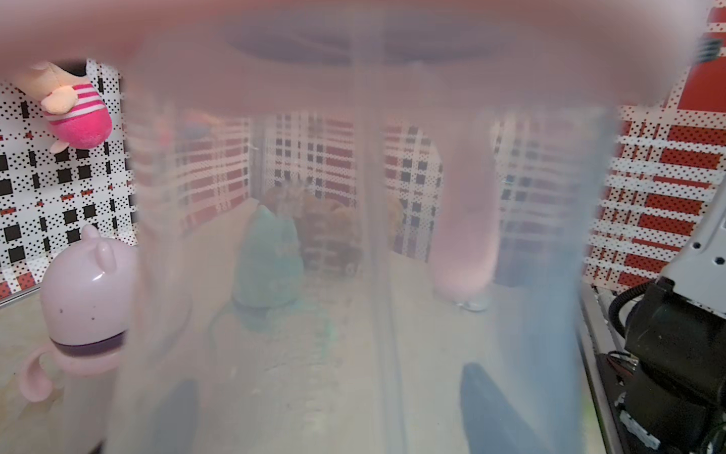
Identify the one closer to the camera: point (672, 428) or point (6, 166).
point (672, 428)
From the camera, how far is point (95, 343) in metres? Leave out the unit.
0.218
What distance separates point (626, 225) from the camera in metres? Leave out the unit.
0.611
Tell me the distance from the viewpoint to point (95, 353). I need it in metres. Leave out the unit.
0.221
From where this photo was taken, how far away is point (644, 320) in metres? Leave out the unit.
0.340
